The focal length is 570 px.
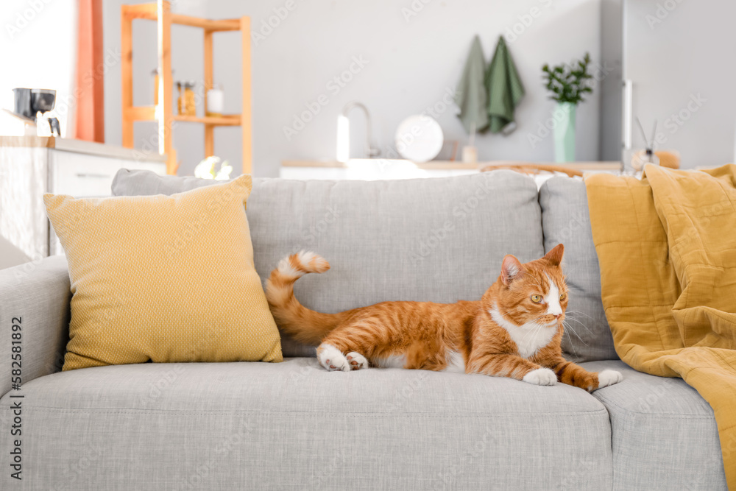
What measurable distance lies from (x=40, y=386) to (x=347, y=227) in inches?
29.7

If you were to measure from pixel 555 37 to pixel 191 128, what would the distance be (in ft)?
8.85

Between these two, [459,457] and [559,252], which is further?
[559,252]

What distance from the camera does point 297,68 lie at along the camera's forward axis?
4098mm

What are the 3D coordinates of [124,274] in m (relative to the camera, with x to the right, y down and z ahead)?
(-0.52, 0.06, 1.21)

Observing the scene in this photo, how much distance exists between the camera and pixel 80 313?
3.93ft

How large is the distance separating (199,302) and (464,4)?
359 centimetres

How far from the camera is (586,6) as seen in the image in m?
4.09

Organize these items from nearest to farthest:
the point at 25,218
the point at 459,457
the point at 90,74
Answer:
the point at 459,457 → the point at 25,218 → the point at 90,74

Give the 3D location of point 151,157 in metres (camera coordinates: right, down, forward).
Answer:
(-1.11, -0.45, 2.89)

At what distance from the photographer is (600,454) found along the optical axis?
1.00 metres

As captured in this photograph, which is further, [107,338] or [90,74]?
[90,74]

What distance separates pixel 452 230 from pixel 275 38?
3.12 m

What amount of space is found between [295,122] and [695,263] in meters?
3.26

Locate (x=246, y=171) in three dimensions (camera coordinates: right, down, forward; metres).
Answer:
(-0.77, -0.47, 3.59)

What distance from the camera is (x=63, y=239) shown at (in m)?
1.26

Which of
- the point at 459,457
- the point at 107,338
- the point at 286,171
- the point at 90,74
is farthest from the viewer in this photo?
the point at 286,171

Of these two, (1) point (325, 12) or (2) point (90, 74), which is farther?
(1) point (325, 12)

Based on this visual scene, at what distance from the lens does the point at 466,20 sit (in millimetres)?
4105

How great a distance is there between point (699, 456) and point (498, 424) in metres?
0.35

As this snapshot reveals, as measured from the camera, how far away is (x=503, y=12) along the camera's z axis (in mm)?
4094

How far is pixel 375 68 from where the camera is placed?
4121mm

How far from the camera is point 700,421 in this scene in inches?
38.9
